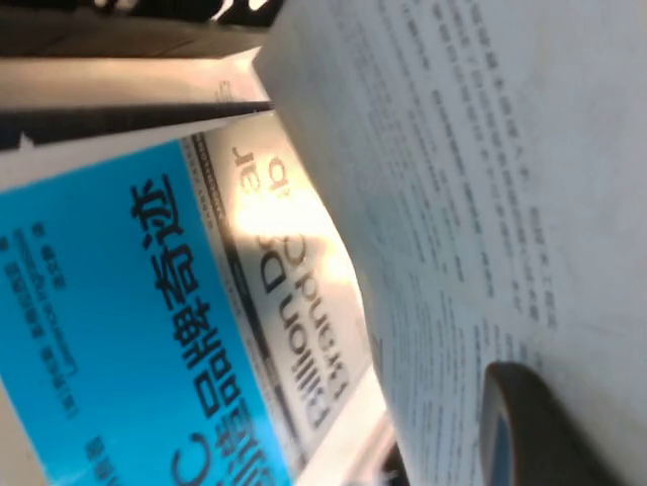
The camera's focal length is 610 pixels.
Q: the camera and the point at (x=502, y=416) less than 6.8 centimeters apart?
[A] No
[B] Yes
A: A
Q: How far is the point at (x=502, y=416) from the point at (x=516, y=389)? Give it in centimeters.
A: 0.6 centimeters
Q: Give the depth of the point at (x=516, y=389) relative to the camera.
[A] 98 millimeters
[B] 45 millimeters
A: A
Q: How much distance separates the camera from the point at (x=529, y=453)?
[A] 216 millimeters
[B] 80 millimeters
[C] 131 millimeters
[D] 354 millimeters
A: B
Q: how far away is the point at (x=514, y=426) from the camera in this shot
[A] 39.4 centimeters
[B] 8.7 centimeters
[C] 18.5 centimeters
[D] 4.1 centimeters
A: B
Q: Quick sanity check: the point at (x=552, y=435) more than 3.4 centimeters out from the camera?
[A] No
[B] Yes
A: B
